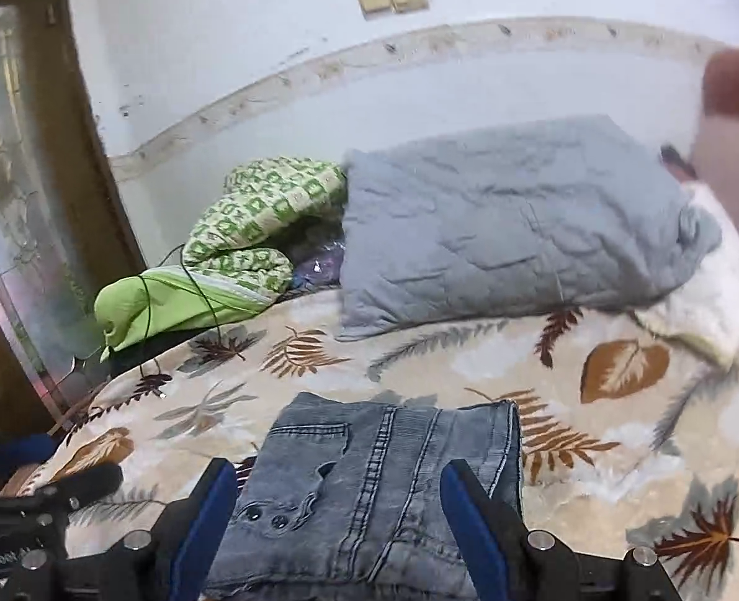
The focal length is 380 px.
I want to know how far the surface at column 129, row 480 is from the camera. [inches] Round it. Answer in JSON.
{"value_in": 15}
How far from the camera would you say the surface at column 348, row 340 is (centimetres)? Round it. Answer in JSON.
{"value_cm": 62}
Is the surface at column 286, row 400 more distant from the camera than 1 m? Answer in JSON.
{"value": false}
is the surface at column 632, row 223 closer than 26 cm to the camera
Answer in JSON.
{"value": false}
